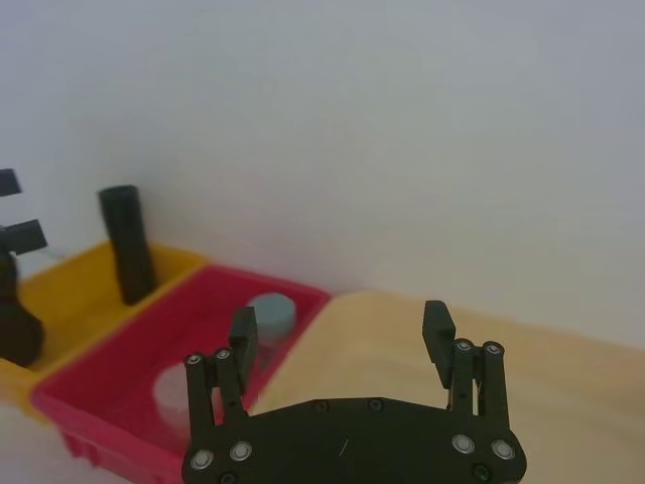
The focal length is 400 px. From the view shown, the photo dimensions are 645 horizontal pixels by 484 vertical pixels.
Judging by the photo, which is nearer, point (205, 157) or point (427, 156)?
point (427, 156)

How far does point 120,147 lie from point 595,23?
51.5 cm

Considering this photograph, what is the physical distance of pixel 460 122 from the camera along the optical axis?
333 mm

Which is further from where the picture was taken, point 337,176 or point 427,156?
point 337,176

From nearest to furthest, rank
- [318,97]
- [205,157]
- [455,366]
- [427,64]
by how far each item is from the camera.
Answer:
1. [455,366]
2. [427,64]
3. [318,97]
4. [205,157]

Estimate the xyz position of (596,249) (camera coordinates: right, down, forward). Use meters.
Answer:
(0.228, 0.006, 0.329)

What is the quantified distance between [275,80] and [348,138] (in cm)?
9.3

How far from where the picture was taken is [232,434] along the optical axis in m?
0.107

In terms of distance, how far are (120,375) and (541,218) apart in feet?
1.400

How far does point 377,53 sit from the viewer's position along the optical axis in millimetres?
338

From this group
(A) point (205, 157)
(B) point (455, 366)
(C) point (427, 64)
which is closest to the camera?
(B) point (455, 366)

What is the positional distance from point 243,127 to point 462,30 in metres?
0.234

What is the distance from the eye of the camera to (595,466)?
12.82 inches

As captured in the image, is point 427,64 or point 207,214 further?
point 207,214

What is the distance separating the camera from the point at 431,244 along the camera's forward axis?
1.289 ft

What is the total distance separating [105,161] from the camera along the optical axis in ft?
1.760

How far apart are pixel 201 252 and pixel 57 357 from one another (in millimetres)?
202

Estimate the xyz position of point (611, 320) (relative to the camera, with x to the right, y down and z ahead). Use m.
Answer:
(0.254, 0.069, 0.347)

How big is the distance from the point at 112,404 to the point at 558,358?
0.439 m

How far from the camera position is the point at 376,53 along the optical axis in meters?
0.339

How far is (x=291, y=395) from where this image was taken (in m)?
0.358

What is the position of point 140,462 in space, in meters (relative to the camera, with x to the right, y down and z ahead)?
(-0.124, 0.149, 0.264)

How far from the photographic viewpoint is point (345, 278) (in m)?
0.457
